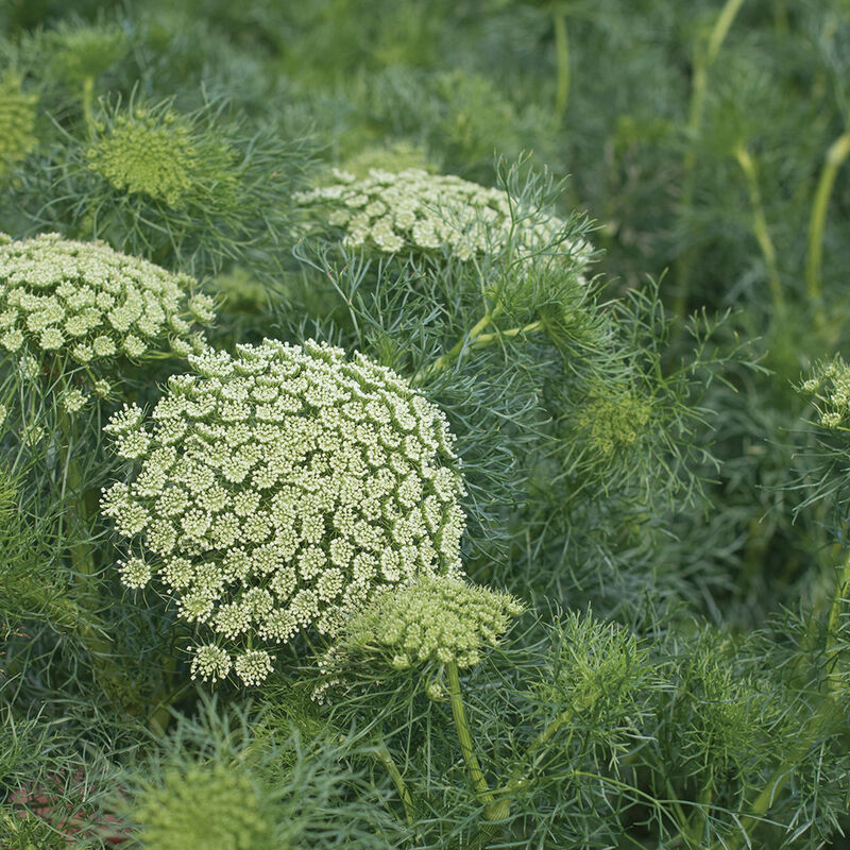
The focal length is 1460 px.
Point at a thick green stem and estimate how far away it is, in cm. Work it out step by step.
Pixel: (761, 227)
Endpoints: (742, 142), (782, 312)
Size in pixels = sqrt((782 - 742)^2 + (312 - 142)^2) = 175 px
Actual size: about 8.8 cm
Distance from the camera = focal length * actual size / size in pixels = 1460 * 8.8 / 175 = 73.4 cm
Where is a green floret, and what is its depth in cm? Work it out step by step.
Pixel: (434, 623)
Endpoints: (346, 633), (523, 608)
Size in pixels = sqrt((523 - 346)^2 + (633 - 608)^2) = 179 px
Actual size: about 5.4 cm
Distance from the camera = focal length * actual size / size in pixels = 1460 * 5.4 / 179 = 44.0 cm
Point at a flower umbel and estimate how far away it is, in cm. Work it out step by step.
Pixel: (284, 496)
Endpoints: (121, 534), (449, 448)
Size in pixels = sqrt((449 - 121)^2 + (534 - 448)^2) = 339 px
Actual size: about 10.8 cm
Distance from the camera = focal length * actual size / size in pixels = 1460 * 10.8 / 339 = 46.5 cm
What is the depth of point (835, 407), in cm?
49.8
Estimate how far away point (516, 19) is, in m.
0.792
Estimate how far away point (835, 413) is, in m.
0.494
